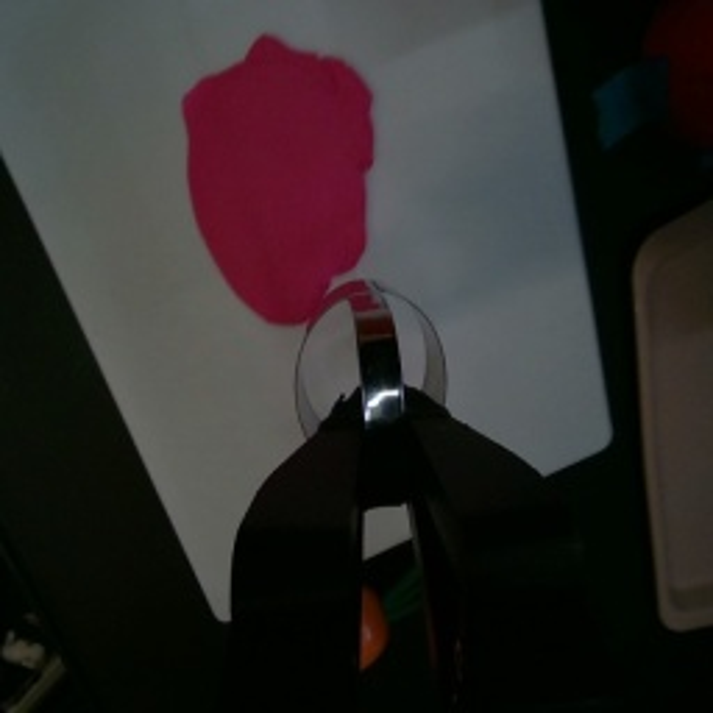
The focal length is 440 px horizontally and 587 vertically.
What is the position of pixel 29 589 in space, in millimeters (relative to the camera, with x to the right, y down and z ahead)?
(-205, 110, 272)

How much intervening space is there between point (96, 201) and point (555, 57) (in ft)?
0.805

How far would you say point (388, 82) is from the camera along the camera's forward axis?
220 millimetres

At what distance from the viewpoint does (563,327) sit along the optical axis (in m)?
0.254

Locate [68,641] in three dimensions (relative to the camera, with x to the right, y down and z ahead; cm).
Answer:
(-18.8, 14.0, 28.2)

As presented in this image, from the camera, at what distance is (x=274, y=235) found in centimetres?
23.3

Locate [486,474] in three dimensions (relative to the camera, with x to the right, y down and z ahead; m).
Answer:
(0.025, 0.017, 0.085)

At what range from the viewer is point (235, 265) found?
0.236 metres

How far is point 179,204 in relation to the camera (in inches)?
8.99

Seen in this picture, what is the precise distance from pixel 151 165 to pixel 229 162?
0.040 m

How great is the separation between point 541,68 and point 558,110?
0.060 ft

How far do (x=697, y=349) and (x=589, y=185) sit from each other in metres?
0.109

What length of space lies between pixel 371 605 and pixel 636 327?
0.209 m

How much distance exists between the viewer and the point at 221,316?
0.242m

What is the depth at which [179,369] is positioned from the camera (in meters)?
0.247

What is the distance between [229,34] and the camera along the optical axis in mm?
213

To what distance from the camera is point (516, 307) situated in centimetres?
25.0

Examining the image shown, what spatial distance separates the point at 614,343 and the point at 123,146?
28.7 cm
